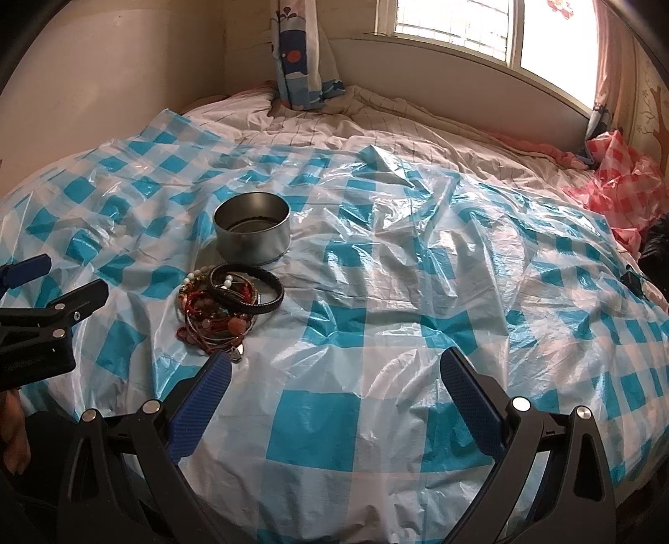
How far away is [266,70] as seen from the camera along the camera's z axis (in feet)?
2.912

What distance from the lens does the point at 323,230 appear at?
35.5 cm

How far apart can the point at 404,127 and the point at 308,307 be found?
0.838m

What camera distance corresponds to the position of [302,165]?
547 millimetres

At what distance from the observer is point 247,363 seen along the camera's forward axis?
190mm

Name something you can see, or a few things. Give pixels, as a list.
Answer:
- window sill (460,55)
- pink checked bag (619,188)
- tin (253,228)
- bangle (247,289)

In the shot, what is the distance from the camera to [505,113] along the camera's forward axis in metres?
0.788

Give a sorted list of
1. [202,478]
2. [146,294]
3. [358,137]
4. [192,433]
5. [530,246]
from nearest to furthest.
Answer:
1. [192,433]
2. [202,478]
3. [146,294]
4. [530,246]
5. [358,137]

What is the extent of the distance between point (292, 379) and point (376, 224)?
0.268 metres

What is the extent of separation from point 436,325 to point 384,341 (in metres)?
0.064

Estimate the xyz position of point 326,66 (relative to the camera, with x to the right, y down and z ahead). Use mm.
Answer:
(-40, -907, 811)

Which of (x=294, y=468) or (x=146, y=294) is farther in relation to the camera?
(x=146, y=294)

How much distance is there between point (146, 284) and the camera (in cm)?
25.5

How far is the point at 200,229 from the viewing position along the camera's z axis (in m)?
0.321

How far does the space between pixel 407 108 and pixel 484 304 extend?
0.984 meters

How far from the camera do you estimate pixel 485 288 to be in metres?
0.245

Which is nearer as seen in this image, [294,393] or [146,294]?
[294,393]

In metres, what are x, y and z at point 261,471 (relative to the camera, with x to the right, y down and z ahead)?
(-0.047, 0.119, 0.124)
